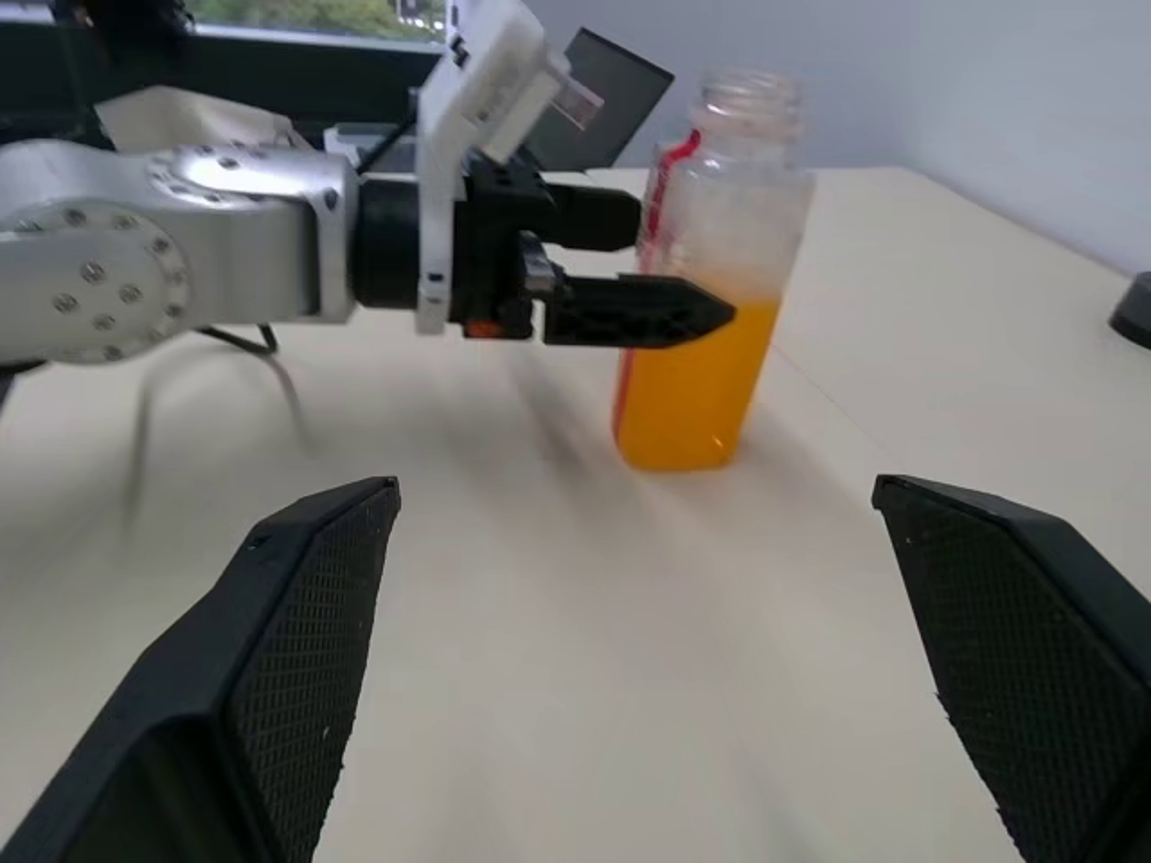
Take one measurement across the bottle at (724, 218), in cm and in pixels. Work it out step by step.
Real size ~ 16.2 cm
Opposite edges: (674, 469), (754, 73)
Size in the image = sqrt((754 - 674)**2 + (469 - 73)**2) = 404 px
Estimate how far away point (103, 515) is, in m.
0.26
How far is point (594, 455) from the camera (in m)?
0.32
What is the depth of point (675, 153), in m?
0.25
